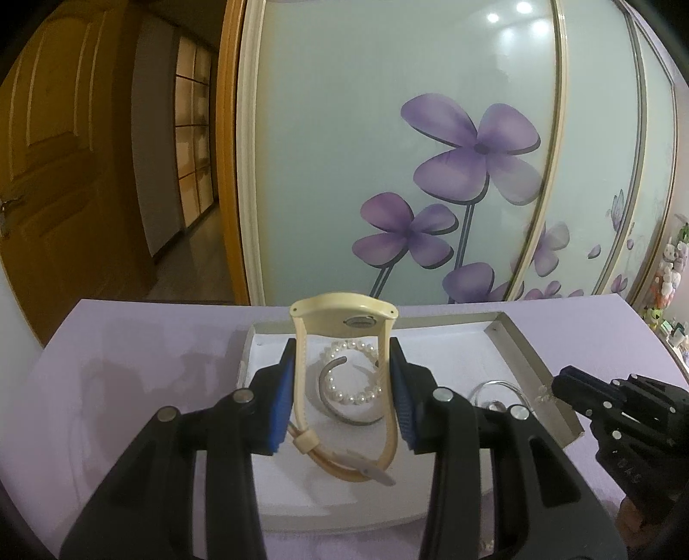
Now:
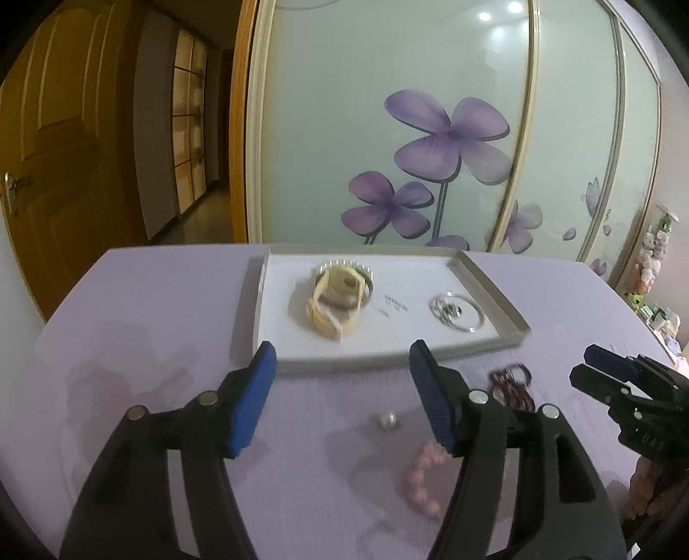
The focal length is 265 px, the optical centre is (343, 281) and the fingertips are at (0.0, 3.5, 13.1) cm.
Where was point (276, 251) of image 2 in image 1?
[261, 329]
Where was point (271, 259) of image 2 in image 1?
[255, 339]
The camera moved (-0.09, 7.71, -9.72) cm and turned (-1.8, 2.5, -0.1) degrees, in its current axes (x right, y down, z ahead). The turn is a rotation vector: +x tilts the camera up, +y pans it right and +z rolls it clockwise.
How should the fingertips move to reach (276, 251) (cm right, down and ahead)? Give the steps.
In image 1: (261, 329)
Lens distortion: small
Without the rotation = (261, 329) rotated by (1.8, -2.5, 0.1) degrees = (249, 321)
Parallax in y = 321 - 251 = 70 px
Pixels from centre = 321 - 281 = 40 px
Depth = (focal length * move down - pixels from centre * move ahead) / parallax = (265 * 7.71 - 40 * (-9.72)) / 70 = (2043.15 - (-388.8)) / 70 = 2431.95 / 70 = 34.7 cm
Right of the camera: about -9.1 cm
Down from the camera: about -4.0 cm
From the fingertips = (right, down, depth) - fingertips = (-9.1, -4.0, 34.7) - (0.0, 3.5, 13.1) = (-9.1, -7.5, 21.6) cm
Would the fingertips close on that exact spot? no
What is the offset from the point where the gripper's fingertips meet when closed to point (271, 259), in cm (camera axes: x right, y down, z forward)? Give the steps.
In image 1: (255, 339)
Lens distortion: small
Without the rotation = (255, 339) rotated by (1.8, -2.5, 0.1) degrees = (242, 331)
Parallax in y = 331 - 259 = 72 px
Pixels from centre = 331 - 281 = 50 px
Depth = (focal length * move down - pixels from centre * move ahead) / parallax = (265 * 7.71 - 50 * (-9.72)) / 72 = (2043.15 - (-486)) / 72 = 2529.15 / 72 = 35.1 cm
Right of the camera: about -9.9 cm
Down from the camera: about -2.9 cm
From the fingertips = (right, down, depth) - fingertips = (-9.9, -2.9, 35.1) - (0.0, 3.5, 13.1) = (-9.9, -6.4, 22.0) cm
Would the fingertips close on that exact spot? no
